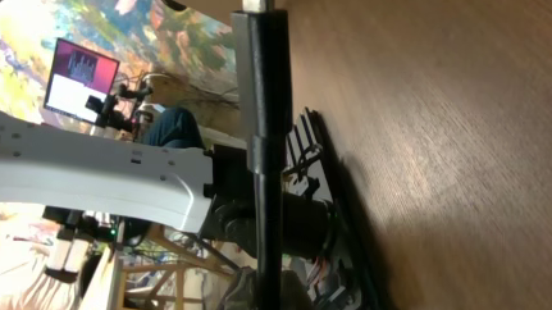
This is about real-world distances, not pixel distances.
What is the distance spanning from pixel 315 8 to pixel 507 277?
548 millimetres

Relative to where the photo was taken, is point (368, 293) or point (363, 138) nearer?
point (368, 293)

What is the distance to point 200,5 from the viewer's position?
84.0cm

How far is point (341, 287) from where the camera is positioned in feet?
1.30

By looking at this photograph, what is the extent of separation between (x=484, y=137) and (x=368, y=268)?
16.4 centimetres

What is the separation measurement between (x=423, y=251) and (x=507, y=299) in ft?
0.27

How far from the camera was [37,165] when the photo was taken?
1.055 ft

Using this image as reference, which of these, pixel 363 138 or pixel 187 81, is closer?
pixel 363 138

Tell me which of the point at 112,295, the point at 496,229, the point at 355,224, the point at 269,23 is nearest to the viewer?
the point at 269,23

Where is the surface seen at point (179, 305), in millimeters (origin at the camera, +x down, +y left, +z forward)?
(1051, 671, 2945)

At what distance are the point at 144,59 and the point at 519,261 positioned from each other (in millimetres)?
2757

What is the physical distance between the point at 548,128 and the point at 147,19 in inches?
102.96

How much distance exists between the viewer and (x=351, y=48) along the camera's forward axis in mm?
567

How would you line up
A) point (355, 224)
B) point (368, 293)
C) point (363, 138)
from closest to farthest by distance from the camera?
1. point (368, 293)
2. point (355, 224)
3. point (363, 138)

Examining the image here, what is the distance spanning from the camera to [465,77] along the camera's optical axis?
0.38 m

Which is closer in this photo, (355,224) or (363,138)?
(355,224)

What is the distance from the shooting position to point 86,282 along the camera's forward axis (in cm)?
214.0

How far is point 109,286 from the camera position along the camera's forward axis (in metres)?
1.61

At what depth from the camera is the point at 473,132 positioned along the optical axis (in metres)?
0.35

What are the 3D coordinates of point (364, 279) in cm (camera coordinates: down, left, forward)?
(11.7, -8.3, 39.7)

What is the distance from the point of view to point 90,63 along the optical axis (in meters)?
2.60

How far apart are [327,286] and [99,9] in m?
2.56

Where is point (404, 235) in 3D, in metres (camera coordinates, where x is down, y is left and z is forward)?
(0.074, -0.118, 0.387)
